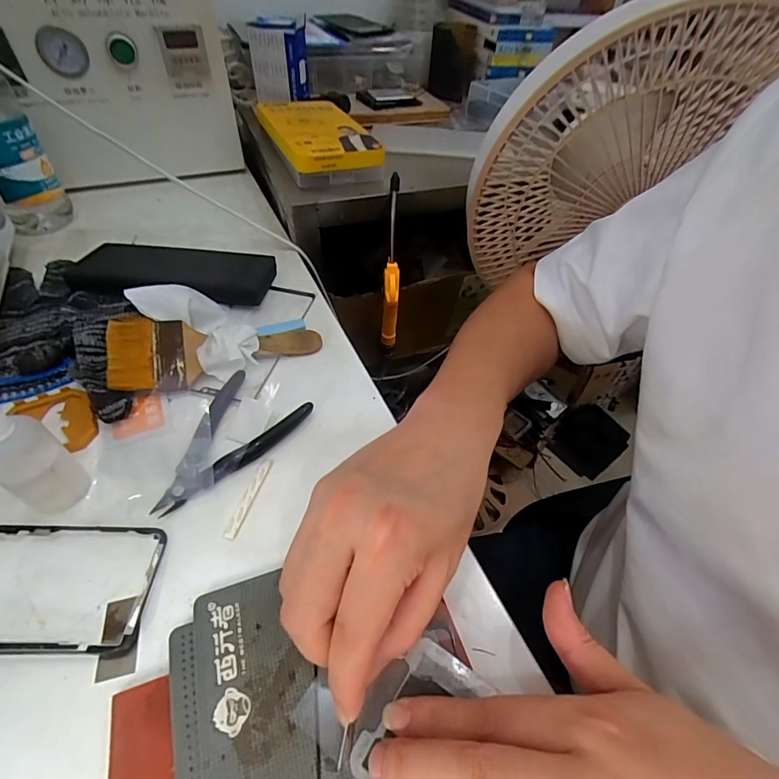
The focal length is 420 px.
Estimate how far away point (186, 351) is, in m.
0.34
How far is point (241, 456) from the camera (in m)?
0.29
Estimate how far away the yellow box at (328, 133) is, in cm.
51.8
